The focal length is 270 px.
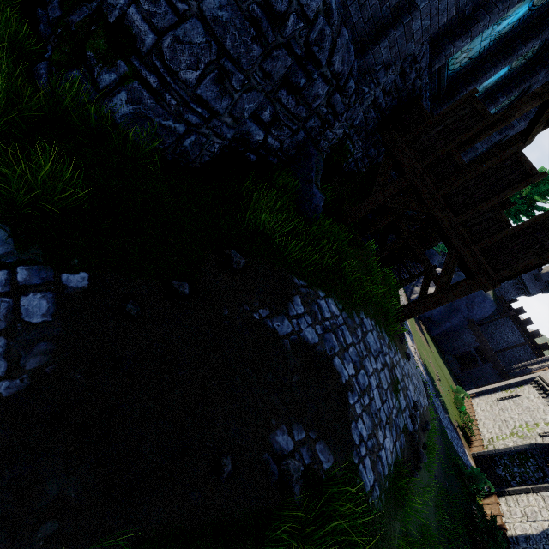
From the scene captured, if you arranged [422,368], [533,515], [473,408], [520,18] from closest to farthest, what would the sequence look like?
[520,18]
[533,515]
[422,368]
[473,408]

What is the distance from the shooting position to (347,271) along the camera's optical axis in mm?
6461

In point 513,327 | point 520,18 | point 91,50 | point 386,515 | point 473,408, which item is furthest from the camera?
point 513,327

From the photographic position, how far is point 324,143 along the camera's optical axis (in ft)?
25.2

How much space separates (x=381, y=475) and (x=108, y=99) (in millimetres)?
7169

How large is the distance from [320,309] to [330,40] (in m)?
5.13

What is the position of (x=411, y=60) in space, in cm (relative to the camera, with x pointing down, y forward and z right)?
(-592, 759, 378)

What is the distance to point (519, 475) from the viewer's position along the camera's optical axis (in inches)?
858

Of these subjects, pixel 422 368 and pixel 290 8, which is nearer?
pixel 290 8

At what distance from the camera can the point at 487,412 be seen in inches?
1139

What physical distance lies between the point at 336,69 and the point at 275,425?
6.83 meters

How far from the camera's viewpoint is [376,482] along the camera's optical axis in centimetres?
427

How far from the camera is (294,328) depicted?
4.54 metres

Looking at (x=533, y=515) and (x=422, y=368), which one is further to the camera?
(x=422, y=368)

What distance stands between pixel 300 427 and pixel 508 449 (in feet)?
94.0

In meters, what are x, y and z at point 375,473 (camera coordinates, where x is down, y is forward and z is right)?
(3.14, 4.34, 1.59)

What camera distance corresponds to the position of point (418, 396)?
7934 millimetres

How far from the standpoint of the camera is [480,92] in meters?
12.0

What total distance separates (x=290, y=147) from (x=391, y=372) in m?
6.09

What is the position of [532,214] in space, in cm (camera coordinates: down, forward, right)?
(-523, 2406, 2260)

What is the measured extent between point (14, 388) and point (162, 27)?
4.63 metres

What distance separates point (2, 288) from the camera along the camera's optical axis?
2.58 m

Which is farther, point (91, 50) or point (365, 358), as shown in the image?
point (365, 358)
